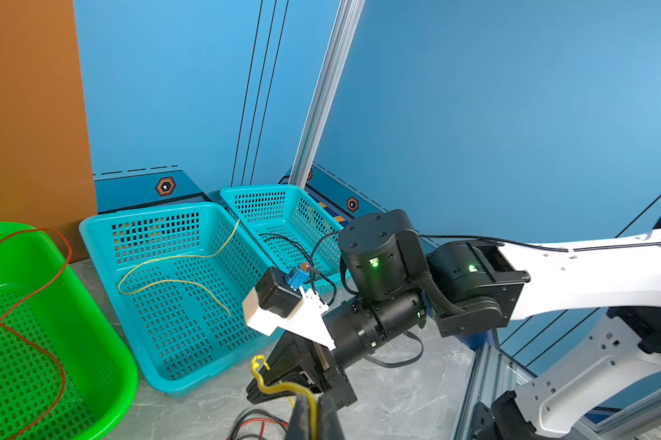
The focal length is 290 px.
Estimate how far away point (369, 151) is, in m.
0.821
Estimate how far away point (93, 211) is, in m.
0.546
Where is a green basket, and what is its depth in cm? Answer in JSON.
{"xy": [59, 320], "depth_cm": 42.6}
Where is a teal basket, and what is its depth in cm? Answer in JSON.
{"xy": [187, 341], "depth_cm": 49.6}
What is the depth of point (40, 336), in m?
0.424
